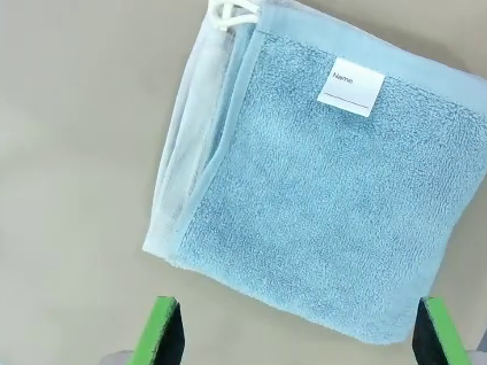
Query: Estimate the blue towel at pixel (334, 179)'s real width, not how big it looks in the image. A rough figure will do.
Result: ~21 centimetres
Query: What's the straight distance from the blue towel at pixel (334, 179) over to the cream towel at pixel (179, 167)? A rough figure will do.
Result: ~10 centimetres
